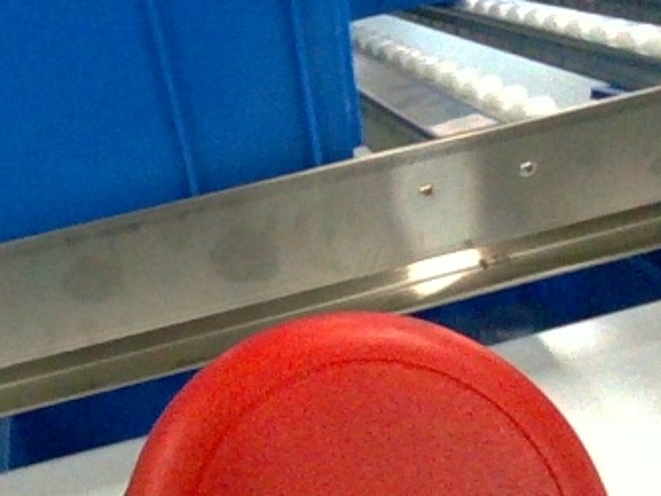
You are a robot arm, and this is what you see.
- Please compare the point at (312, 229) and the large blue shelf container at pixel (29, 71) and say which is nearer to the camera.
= large blue shelf container at pixel (29, 71)
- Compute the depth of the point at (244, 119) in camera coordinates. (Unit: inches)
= 16.1
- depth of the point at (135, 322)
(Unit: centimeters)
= 41.8
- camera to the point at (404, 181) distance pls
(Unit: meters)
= 0.441
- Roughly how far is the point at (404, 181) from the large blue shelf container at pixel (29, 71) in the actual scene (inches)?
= 7.8
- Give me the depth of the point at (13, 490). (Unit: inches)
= 19.0
